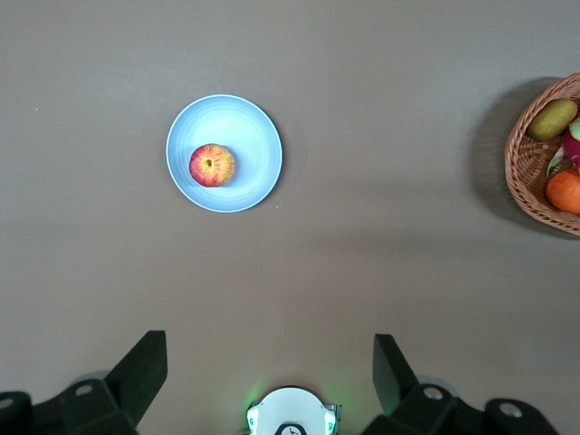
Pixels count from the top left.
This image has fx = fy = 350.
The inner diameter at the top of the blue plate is 186 mm.
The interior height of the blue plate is 21 mm.
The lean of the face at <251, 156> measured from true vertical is 87 deg.
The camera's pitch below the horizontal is 76 deg.
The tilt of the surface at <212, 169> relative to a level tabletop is 7 deg.
